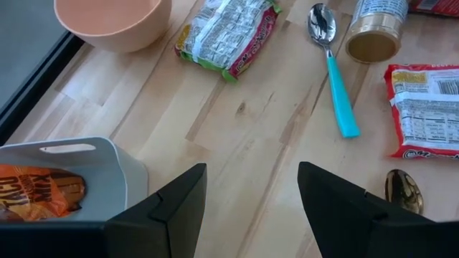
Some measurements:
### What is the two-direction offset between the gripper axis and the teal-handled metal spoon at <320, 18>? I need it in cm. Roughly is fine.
11 cm right / 9 cm up

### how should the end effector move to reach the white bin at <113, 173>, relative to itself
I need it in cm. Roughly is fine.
16 cm left / 9 cm down / 16 cm forward

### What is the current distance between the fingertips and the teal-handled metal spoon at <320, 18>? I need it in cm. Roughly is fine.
29 cm

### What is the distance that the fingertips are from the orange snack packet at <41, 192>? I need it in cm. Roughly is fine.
25 cm

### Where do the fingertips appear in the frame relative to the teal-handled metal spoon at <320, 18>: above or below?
below

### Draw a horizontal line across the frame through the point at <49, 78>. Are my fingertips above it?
no

